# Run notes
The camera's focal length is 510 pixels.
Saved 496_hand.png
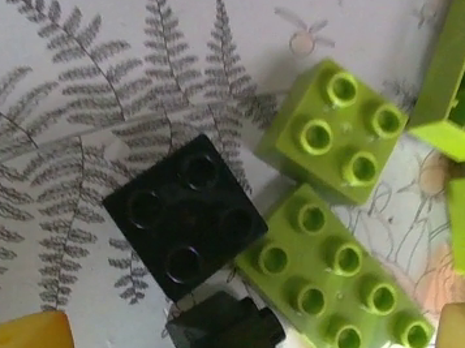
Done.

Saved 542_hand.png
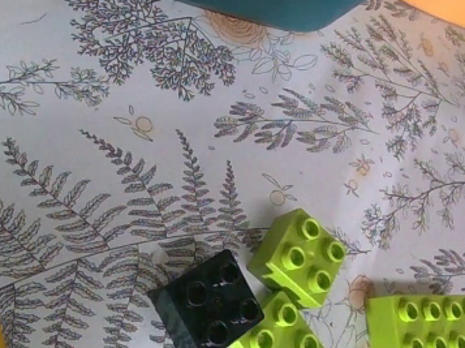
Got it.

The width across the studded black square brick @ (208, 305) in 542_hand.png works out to 3.5 cm.
